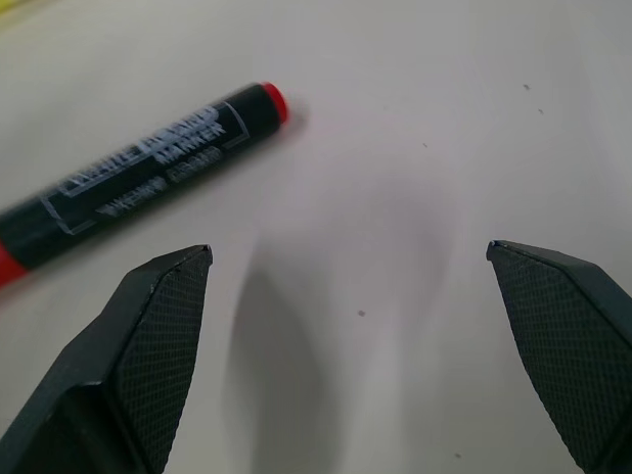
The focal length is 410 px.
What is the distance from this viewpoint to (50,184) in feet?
0.420

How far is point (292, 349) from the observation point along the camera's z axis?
10.8 centimetres

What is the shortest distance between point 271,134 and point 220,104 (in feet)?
0.065

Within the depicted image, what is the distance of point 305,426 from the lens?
0.099m

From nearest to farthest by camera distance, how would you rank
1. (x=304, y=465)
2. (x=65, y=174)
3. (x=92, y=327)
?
(x=92, y=327), (x=304, y=465), (x=65, y=174)

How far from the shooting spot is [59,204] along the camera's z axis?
0.111 metres

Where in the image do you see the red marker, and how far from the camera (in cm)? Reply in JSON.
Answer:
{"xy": [135, 174], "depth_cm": 11.7}

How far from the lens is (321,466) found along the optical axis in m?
0.095

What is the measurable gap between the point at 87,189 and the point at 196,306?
0.177ft

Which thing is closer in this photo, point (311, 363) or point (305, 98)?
point (311, 363)

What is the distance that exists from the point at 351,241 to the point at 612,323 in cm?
7.2

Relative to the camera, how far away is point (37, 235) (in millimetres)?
109

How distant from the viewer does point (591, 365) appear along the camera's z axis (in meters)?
0.065

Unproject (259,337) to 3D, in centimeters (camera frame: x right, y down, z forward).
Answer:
(-1.5, 2.7, 10.9)

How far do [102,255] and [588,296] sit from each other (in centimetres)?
11.9

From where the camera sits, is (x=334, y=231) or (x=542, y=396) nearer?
(x=542, y=396)

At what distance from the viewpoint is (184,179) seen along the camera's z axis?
12.4 cm

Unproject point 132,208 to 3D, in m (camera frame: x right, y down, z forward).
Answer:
(-0.055, -0.008, 0.119)
